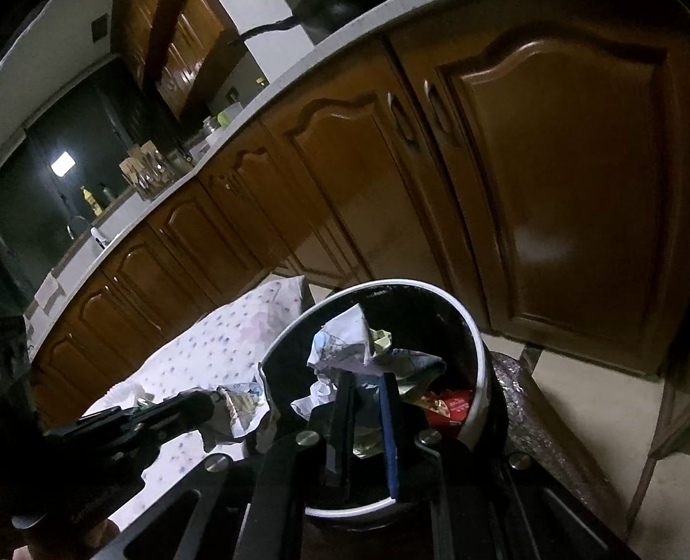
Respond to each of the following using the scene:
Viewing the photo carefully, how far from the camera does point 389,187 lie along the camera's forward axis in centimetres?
60.1

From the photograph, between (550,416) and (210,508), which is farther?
(550,416)

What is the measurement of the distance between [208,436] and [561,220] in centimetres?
51.8

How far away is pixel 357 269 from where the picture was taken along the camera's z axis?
96.5 cm

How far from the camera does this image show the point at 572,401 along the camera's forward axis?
0.480 metres

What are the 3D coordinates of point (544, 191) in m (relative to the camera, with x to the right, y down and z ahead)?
(0.299, -0.143, 0.365)

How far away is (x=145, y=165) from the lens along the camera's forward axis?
1.488 meters

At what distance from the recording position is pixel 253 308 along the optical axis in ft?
1.387

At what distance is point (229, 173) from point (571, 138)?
1147 millimetres

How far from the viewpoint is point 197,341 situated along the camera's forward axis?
434mm

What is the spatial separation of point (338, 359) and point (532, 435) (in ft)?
1.288

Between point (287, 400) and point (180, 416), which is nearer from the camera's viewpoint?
point (180, 416)

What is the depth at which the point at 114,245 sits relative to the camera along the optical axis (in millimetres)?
1180

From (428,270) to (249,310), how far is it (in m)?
0.461

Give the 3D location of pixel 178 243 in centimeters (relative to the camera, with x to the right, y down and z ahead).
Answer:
(-89.6, -21.2, 140.9)

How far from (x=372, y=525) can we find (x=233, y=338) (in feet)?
1.020

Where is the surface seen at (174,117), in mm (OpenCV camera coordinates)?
(-1310, -1265, 1748)

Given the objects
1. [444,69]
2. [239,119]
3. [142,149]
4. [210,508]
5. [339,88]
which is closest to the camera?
[210,508]

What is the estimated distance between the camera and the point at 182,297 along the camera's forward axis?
1459 mm

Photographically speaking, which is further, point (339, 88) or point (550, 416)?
point (339, 88)

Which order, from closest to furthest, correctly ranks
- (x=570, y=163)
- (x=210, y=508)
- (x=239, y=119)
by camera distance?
(x=210, y=508), (x=570, y=163), (x=239, y=119)

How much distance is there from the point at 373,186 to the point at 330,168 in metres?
0.127

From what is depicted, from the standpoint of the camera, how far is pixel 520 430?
0.349 m
